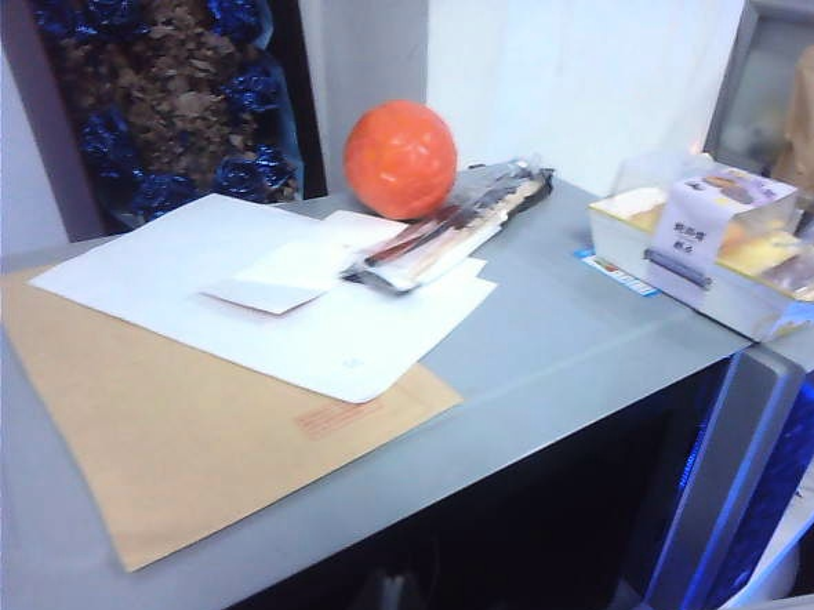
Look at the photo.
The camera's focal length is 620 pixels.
The wrapped packet at x=450, y=229 is located 12.5 inches from the end effector's fingertips.
From the fingertips, the distance to the tan envelope at x=180, y=413 comes to 7.6 inches.
The orange ball at x=399, y=159 lies roughly 12.7 inches from the fingertips.
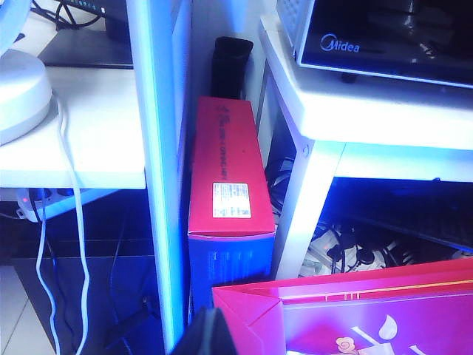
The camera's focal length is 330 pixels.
The microwave at x=383, y=36 is located 13.9 inches from the end effector's fingertips.
